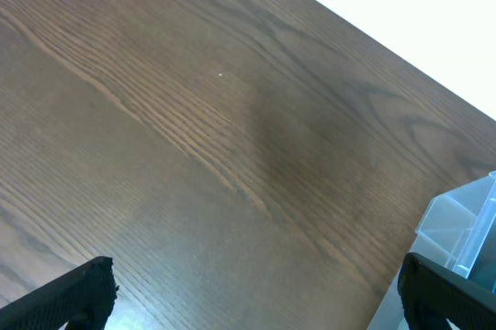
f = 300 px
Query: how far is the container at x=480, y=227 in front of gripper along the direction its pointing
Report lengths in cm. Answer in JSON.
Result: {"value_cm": 15.9}
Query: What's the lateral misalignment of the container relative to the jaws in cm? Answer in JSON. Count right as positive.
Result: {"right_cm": 22.2}
